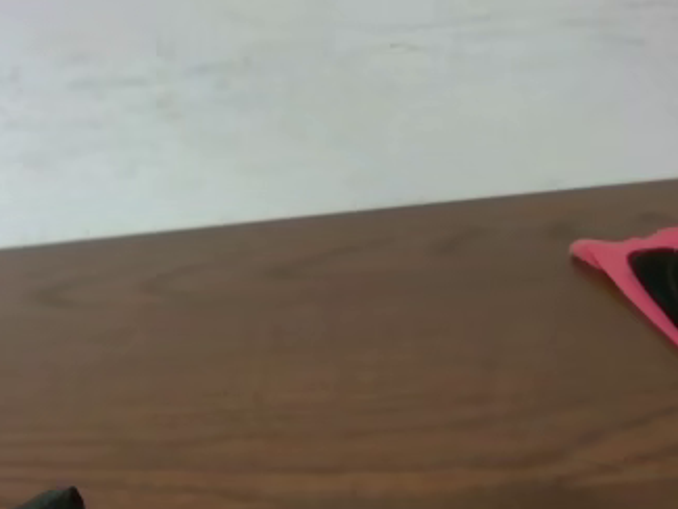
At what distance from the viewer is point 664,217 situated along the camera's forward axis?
0.520 m

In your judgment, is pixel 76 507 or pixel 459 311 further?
pixel 459 311

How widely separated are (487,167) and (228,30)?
239 millimetres

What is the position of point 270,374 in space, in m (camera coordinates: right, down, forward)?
(-0.042, 0.076, 0.428)

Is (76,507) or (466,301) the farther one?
(466,301)

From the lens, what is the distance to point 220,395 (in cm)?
41.8

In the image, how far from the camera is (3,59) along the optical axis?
0.593m

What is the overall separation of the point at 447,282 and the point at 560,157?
6.95 inches

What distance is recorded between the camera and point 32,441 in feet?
1.352

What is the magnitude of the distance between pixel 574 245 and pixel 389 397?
8.12 inches

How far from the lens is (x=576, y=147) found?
571 mm

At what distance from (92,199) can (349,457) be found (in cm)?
40.3

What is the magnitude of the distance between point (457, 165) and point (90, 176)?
0.325 m

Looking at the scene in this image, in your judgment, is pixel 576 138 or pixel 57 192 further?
pixel 57 192

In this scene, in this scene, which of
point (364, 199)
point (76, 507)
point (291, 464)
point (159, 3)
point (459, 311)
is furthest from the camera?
point (364, 199)

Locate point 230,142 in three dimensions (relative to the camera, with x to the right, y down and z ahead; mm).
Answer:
(-90, -95, 602)

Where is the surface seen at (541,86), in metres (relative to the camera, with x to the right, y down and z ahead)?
(0.168, -0.138, 0.551)

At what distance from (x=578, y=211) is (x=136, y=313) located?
0.365 m

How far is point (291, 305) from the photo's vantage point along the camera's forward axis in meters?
0.499

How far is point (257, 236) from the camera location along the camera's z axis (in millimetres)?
621

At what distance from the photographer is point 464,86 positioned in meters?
0.555

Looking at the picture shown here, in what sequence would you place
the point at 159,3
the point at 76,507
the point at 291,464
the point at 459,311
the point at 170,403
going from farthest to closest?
the point at 159,3 → the point at 459,311 → the point at 170,403 → the point at 291,464 → the point at 76,507

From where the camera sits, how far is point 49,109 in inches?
23.93
